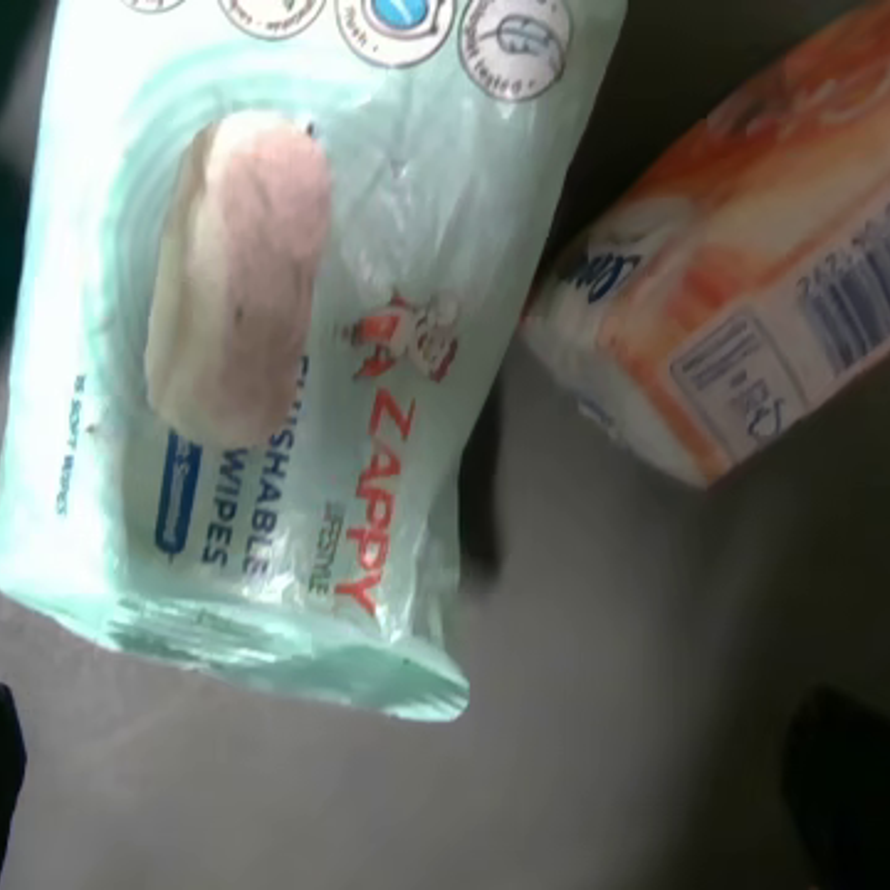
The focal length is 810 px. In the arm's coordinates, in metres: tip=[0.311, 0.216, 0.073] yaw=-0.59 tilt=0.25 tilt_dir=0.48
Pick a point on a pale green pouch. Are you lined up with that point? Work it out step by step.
Pale green pouch: pixel (250, 564)
Spot straight below the gripper: (370, 643)
Offset right in the picture ≈ -0.017 m
Offset up in the picture ≈ 0.014 m
Picture right, in the arm's axes = (cos(yaw), sin(yaw)) = (cos(-0.59), sin(-0.59)) = (0.831, -0.556)
Picture up, in the arm's axes = (-sin(yaw), cos(yaw)) = (0.556, 0.831)
Move = offset right * picture right + offset up * picture up = -0.017 * (0.831, -0.556) + 0.014 * (0.556, 0.831) = (-0.006, 0.021) m
New position = tip + move = (0.311, 0.216) + (-0.006, 0.021) = (0.305, 0.237) m
Distance to move = sqrt((-0.006)^2 + 0.021^2) = 0.022 m
Lined up (within 0.02 m)? 0.022 >= 0.02, so no
